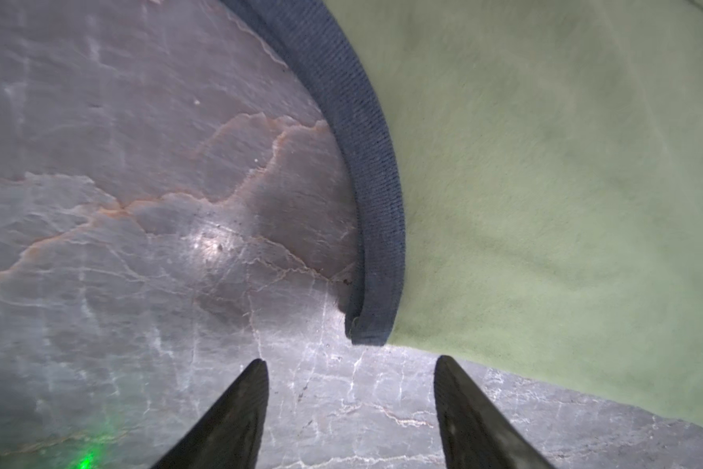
Give the depth of the grey trim strap at <295, 25> relative to the camera. Answer in centimetres. Round it. Say it as you would aloud. Nine centimetres.
How far should I advance the hand so its fingertips are level with the green cloth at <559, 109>, in centimetres? Round it. Say it as you would aloud. Six centimetres.
Sideways and up-down adjustment to point the claw at the grey trim strap at <295, 25>, in centimetres? Round it. Say it as you would aloud. Left by two centimetres / up by ten centimetres.
In the wrist view, how should the gripper be shifted to sit in line with the green cloth, in centimetres? Round it. Say it as you would aloud. Right by nine centimetres / up by eight centimetres.
